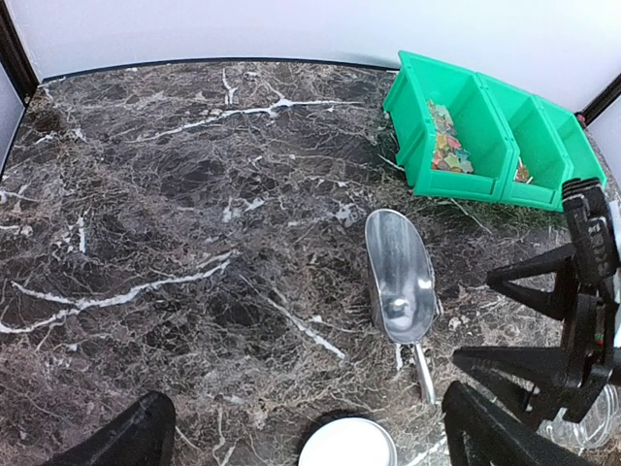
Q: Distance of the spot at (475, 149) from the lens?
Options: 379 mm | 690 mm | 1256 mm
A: 379 mm
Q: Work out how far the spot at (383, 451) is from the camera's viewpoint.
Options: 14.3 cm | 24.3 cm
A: 24.3 cm
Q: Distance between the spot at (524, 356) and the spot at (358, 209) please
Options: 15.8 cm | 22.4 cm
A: 22.4 cm
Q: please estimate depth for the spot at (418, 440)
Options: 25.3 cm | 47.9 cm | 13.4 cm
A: 25.3 cm
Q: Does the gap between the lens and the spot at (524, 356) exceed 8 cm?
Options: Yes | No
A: Yes
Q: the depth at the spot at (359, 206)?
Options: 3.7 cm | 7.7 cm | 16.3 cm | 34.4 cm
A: 34.4 cm
